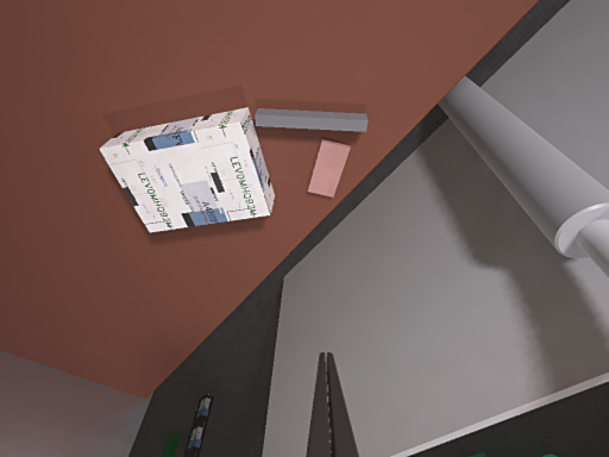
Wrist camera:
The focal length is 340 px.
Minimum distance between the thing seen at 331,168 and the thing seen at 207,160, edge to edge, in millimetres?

44

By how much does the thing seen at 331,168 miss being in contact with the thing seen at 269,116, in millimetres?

19

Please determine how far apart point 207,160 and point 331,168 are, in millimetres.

142

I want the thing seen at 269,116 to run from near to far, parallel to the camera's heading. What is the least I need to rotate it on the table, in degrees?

89

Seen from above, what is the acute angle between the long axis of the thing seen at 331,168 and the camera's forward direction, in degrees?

10

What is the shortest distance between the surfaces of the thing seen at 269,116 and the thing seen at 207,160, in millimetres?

7

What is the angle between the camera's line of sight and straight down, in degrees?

38

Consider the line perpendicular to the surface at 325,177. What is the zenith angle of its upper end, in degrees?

0

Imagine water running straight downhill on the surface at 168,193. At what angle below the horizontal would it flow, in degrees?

0

